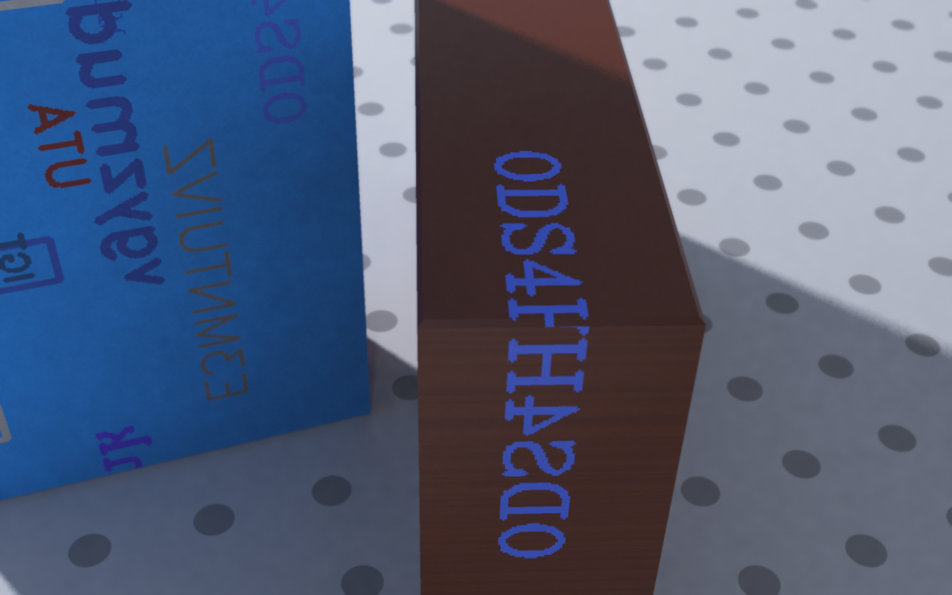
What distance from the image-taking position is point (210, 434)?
9.92 inches

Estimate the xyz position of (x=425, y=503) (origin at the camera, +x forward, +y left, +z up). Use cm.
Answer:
(16.5, 0.7, -2.9)

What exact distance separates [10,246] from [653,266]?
11.9cm

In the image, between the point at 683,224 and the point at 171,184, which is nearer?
the point at 171,184

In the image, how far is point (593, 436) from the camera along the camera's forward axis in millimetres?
158

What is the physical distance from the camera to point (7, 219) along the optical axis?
0.204 m

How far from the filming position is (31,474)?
242mm

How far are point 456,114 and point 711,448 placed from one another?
0.114 metres

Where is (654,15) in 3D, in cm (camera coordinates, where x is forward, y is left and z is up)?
(42.4, -6.5, 10.2)

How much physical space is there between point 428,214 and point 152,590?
0.364 feet

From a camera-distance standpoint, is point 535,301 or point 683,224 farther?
point 683,224

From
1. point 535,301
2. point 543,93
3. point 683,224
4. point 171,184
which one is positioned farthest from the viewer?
point 683,224

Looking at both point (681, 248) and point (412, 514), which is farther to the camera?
point (412, 514)

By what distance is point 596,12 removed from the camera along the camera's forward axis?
21.0cm

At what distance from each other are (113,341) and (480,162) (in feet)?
0.312

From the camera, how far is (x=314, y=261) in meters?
0.233

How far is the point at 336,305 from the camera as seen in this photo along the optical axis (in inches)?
9.52

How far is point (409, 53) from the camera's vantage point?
0.398 m

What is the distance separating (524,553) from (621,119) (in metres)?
0.068

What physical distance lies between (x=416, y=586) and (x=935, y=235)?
18.4 cm

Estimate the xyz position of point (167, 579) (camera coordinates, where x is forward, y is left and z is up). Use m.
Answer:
(0.230, 0.061, -0.055)

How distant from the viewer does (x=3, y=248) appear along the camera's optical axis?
0.680 feet

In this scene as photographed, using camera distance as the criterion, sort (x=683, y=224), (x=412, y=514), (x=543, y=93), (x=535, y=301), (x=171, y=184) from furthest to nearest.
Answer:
(x=683, y=224) > (x=412, y=514) > (x=171, y=184) > (x=543, y=93) > (x=535, y=301)
